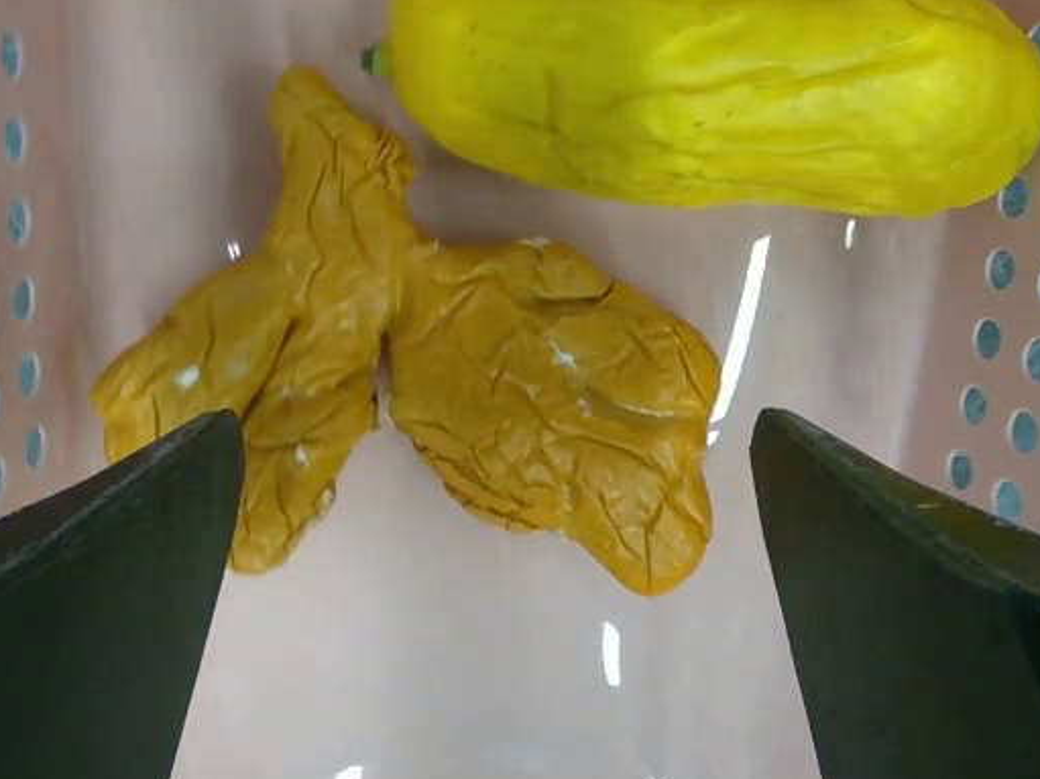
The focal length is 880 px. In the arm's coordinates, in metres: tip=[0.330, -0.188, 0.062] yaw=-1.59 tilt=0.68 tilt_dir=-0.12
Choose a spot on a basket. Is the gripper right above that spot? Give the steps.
Basket: at (1, 13)
Where the gripper would land: (487, 389)
Error right in the picture ≈ -0.083 m
Error up in the picture ≈ 0.070 m
Picture right, in the arm's axes = (cos(yaw), sin(yaw)) = (cos(-1.59), sin(-1.59)) = (-0.019, -1.000)
Picture up, in the arm's axes = (-sin(yaw), cos(yaw)) = (1.000, -0.019)
Move = error right × picture right + error up × picture up = -0.083 × (-0.019, -1.000) + 0.070 × (1.000, -0.019) = (0.072, 0.082) m
New position = tip + move = (0.330, -0.188) + (0.072, 0.082) = (0.402, -0.106) m
Length of the move = √(0.072² + 0.082²) = 0.109 m
Lined up (within 0.02 m)? 0.109 ≥ 0.02, so no
